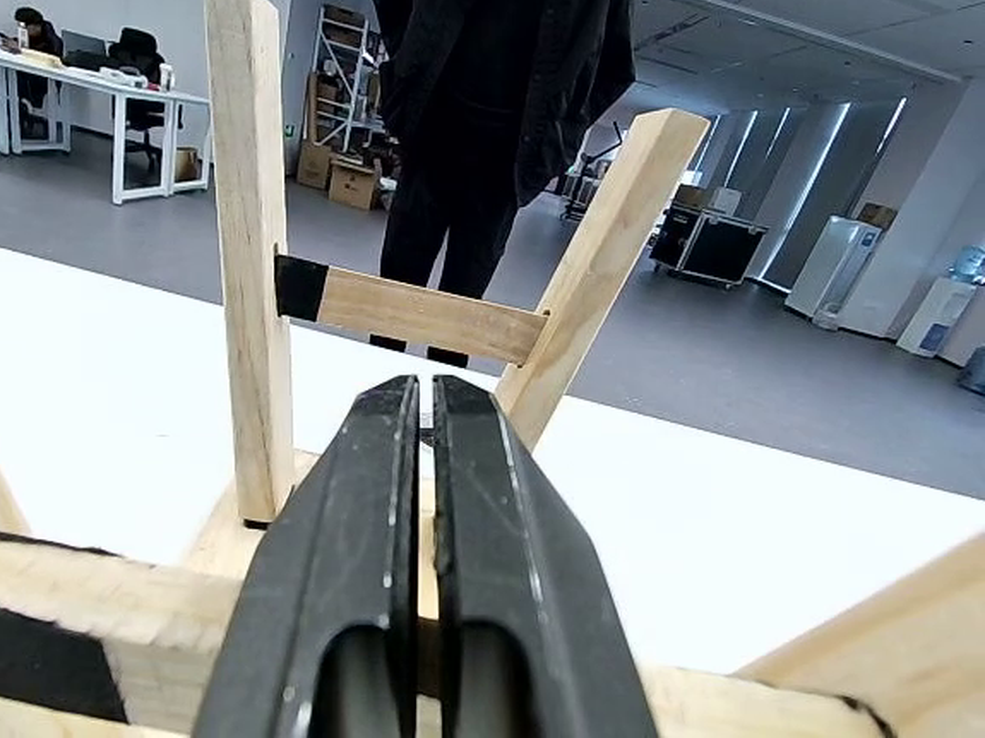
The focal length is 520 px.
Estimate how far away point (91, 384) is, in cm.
31.6
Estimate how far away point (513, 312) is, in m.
0.214
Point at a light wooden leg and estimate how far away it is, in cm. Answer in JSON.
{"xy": [244, 36], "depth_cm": 17.1}
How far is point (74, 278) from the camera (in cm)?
43.0
